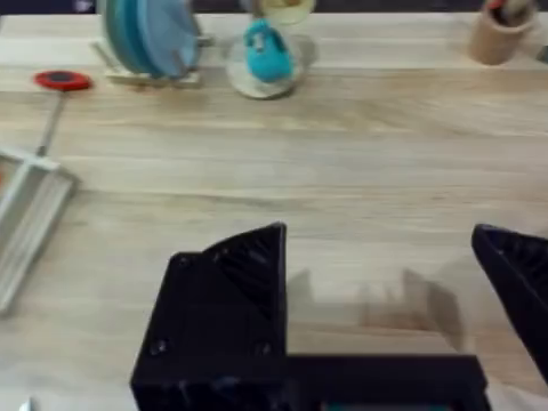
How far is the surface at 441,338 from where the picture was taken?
approx. 42.5 cm
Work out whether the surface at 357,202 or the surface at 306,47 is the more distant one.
the surface at 306,47
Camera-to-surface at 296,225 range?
approx. 48.5 cm
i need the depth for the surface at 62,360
approx. 46.8 cm
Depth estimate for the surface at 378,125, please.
approx. 51.4 cm
